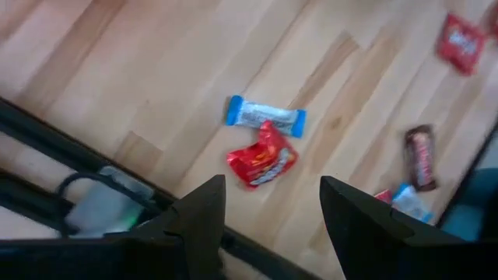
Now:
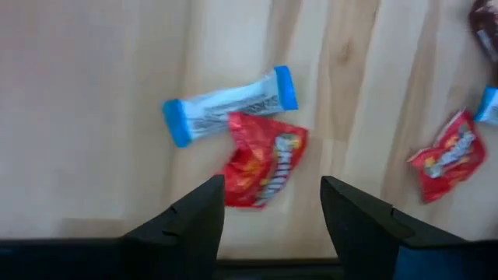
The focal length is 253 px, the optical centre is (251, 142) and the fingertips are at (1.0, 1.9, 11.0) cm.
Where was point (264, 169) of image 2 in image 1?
[270, 160]
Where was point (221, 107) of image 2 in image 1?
[263, 113]
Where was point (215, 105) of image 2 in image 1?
[260, 110]
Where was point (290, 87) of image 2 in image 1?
[302, 123]
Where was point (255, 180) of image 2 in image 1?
[262, 164]
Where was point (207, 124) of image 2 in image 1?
[250, 118]
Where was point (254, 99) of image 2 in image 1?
[282, 118]
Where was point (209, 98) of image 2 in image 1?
[259, 105]
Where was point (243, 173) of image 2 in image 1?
[256, 157]
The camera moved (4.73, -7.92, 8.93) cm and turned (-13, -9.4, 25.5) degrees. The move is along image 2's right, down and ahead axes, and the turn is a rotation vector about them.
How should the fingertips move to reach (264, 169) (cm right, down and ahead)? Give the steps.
Match in image 1: (270, 160)
Lens distortion: small
Without the rotation = (270, 160) rotated by (13, 9.4, -25.5) degrees = (305, 84)
Shift in y = 84 - 169 = -85 px
Pixels from centre = 84 - 142 = -58 px
Depth = (focal length · move down - pixels from centre · move ahead) / shift = (253 · (-7.92) - (-58) · 8.93) / (-85) = (-2003.76 - (-517.94)) / (-85) = -1485.82 / (-85) = 17.5 cm
Right of the camera = (x - centre x) · depth / focal length = (264 - 251) · 17.5 / 253 = 0.9 cm
Down from the camera = (y - centre y) · depth / focal length = (169 - 142) · 17.5 / 253 = 1.9 cm
From the fingertips = (right, down, depth) - fingertips = (0.9, 1.9, 17.5) - (1.0, 1.9, 11.0) = (-0.1, 0.0, 6.5) cm
Is that point where the fingertips would close? no
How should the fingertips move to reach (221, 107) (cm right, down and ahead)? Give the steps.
Match in image 1: (263, 113)
Lens distortion: small
Without the rotation = (263, 113) rotated by (13, 9.4, -25.5) degrees = (278, 41)
Shift in y = 41 - 107 = -66 px
Pixels from centre = 41 - 142 = -101 px
Depth = (focal length · move down - pixels from centre · move ahead) / shift = (253 · (-7.92) - (-101) · 8.93) / (-66) = (-2003.76 - (-901.93)) / (-66) = -1101.83 / (-66) = 16.7 cm
Right of the camera = (x - centre x) · depth / focal length = (221 - 251) · 16.7 / 253 = -2.0 cm
Down from the camera = (y - centre y) · depth / focal length = (107 - 142) · 16.7 / 253 = -2.3 cm
From the fingertips = (right, down, depth) - fingertips = (-2.0, -2.3, 16.7) - (1.0, 1.9, 11.0) = (-3.0, -4.2, 5.7) cm
Is that point where the fingertips would close? no
